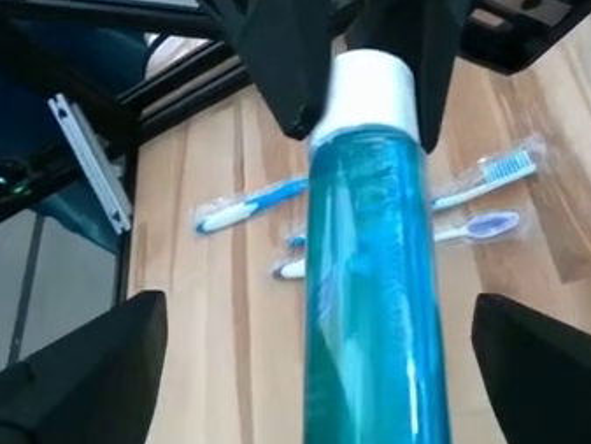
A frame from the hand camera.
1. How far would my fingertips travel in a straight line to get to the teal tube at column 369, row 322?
2.4 centimetres
